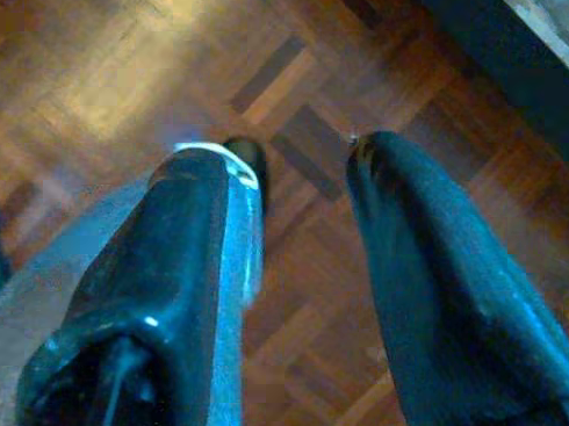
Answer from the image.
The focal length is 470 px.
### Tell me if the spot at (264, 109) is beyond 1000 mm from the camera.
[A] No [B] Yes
A

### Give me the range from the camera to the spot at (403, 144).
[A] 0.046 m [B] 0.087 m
B

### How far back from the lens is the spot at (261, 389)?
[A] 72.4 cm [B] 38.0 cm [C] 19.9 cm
A

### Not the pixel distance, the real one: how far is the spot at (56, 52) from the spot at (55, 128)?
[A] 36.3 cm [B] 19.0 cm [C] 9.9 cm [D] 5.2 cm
C

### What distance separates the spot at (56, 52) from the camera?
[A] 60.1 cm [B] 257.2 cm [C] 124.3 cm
A

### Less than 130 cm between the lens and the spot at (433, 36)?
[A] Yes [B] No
A

